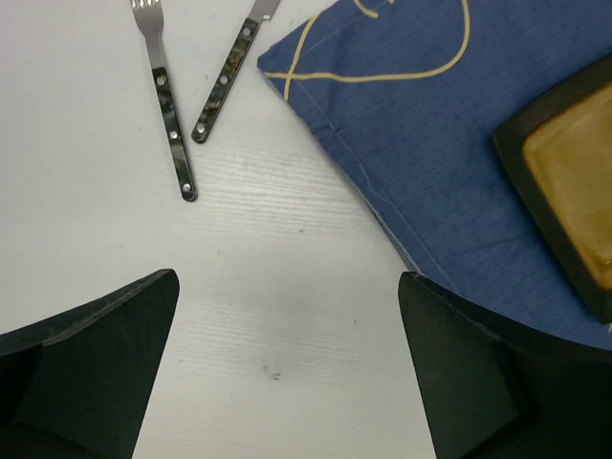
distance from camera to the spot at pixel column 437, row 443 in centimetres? 11.0cm.
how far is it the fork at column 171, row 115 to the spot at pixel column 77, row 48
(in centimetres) 10.6cm.
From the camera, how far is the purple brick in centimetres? Not in frame.
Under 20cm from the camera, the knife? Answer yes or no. No.
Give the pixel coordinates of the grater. Not in the image.
